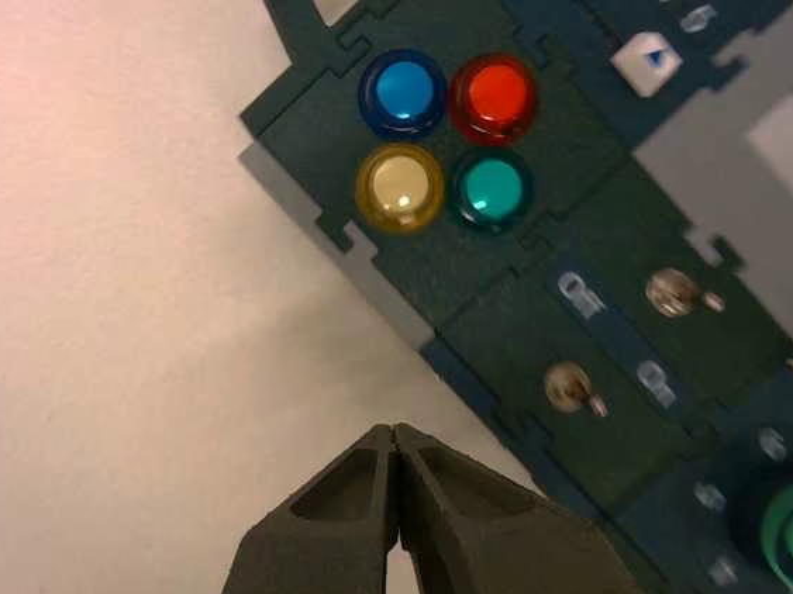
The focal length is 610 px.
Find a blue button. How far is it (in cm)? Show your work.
Position in the image: (406, 83)
Edges: (376, 90), (433, 90)
Size in pixels = 433 - 376 = 57 px
Physical size ≈ 2.0 cm
Depth = focal length · physical size / size in pixels = 610 · 2.0 / 57 = 21.4 cm
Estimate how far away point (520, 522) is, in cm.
8.6
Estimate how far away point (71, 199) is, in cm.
26.4
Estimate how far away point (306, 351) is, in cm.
26.7
